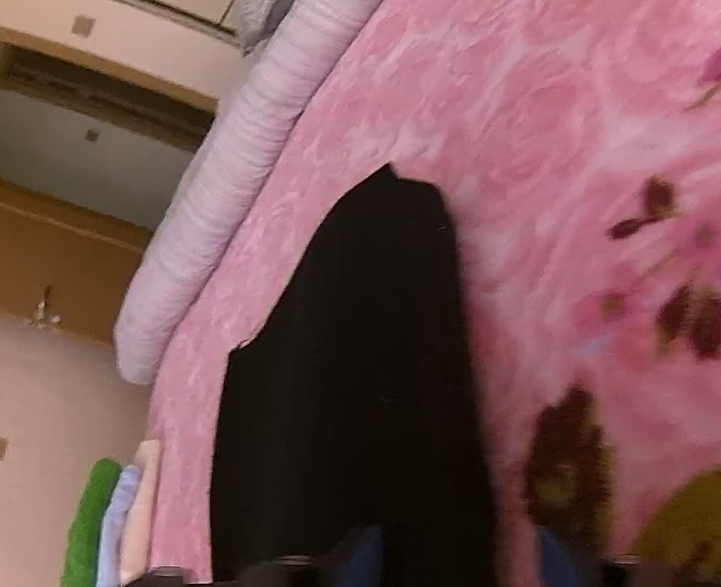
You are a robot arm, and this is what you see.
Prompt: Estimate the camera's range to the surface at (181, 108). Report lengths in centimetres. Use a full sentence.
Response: The surface at (181, 108) appears at a camera distance of 346 centimeters.

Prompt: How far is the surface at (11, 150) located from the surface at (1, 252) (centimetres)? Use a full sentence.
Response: A string stretched from the surface at (11, 150) to the surface at (1, 252) would measure 152 centimeters.

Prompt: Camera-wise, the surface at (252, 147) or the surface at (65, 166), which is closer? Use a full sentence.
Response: The surface at (252, 147) and the surface at (65, 166) differ in depth, and the closer of them is the surface at (252, 147).

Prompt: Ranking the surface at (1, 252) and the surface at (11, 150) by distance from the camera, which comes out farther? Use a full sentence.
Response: Comparing how far the surface at (1, 252) and the surface at (11, 150) are from the camera, the farther is the surface at (11, 150).

